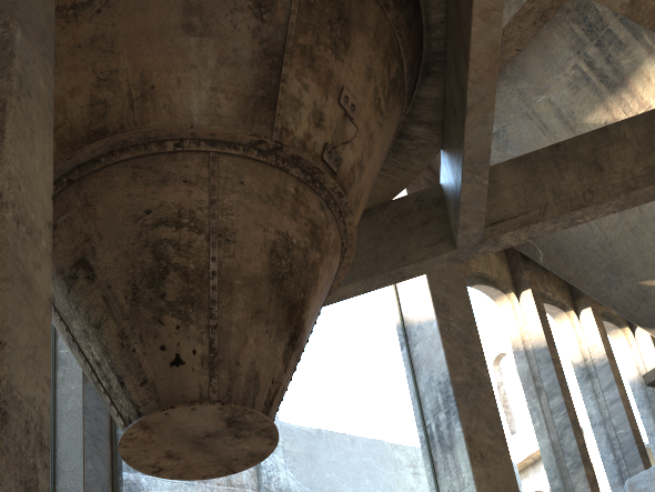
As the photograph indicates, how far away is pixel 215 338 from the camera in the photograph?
15.6 feet

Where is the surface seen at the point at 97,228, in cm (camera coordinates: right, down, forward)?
(-115, -9, 490)

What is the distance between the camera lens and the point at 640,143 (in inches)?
287

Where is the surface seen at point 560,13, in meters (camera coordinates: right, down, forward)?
(2.35, -2.31, 10.55)

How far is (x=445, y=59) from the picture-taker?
22.1ft

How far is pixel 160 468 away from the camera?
5.04 meters

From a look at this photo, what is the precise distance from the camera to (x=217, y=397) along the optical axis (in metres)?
4.68

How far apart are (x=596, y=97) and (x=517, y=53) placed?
978mm

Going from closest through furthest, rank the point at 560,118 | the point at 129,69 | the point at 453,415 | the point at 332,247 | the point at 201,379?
the point at 201,379, the point at 129,69, the point at 332,247, the point at 453,415, the point at 560,118

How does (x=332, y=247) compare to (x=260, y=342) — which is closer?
(x=260, y=342)

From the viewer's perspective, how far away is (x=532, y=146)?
11082 mm

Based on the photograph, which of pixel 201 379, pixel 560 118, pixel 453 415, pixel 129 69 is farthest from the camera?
pixel 560 118

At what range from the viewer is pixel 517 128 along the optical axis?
11.1 m

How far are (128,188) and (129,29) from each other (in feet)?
2.63

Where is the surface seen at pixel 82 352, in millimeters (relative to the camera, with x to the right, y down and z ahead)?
(-1282, 552, 5029)

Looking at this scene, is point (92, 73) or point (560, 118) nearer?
point (92, 73)

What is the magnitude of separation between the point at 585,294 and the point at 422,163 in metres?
5.17

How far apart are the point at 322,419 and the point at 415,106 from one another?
68.4 ft

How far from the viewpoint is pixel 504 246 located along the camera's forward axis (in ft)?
24.1

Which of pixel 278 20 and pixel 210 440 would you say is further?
pixel 278 20

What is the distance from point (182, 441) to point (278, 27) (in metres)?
2.19

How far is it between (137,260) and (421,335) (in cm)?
596

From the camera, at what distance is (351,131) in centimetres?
560
